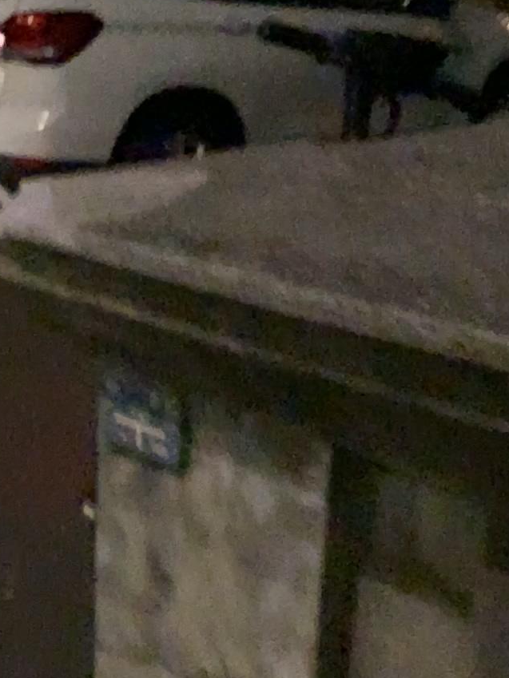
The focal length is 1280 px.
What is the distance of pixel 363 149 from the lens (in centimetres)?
134

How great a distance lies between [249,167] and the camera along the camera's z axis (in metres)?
1.21

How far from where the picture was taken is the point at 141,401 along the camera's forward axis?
120cm

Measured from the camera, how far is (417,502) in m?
1.06

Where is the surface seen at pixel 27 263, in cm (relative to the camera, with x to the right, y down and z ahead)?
(-21, -7, 116)

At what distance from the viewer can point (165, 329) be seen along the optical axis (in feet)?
3.52

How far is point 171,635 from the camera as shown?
1250 mm

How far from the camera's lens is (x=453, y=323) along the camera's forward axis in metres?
0.84

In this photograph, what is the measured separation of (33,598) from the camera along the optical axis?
2.68 meters

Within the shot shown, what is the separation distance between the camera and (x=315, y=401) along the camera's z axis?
1014 millimetres
